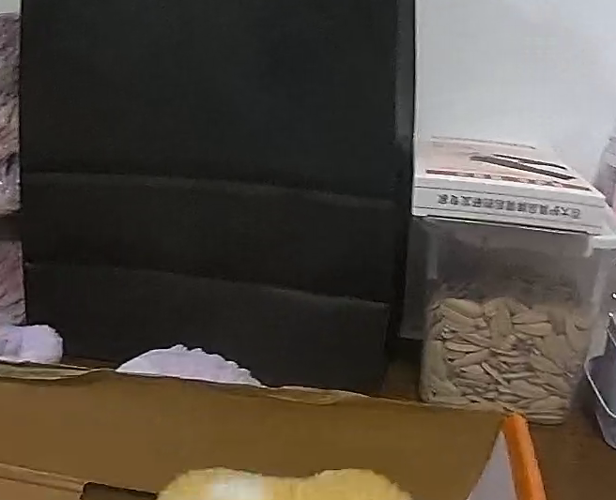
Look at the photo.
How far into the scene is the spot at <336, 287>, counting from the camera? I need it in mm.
410
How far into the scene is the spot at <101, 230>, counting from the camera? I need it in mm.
444
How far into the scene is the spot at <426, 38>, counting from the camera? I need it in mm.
469
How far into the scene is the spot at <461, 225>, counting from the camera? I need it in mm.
362
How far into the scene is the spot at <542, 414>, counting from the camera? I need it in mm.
396
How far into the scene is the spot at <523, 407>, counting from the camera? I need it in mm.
396
